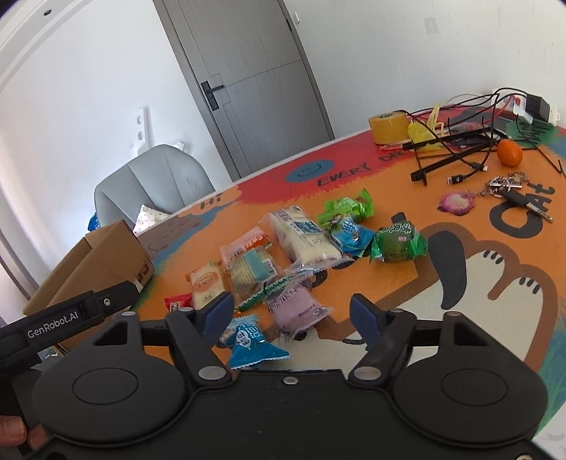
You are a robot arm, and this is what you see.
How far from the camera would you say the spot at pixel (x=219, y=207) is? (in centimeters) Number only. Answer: 50.6
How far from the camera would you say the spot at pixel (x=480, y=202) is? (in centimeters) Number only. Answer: 24.7
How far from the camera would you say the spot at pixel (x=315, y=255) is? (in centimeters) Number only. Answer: 24.6
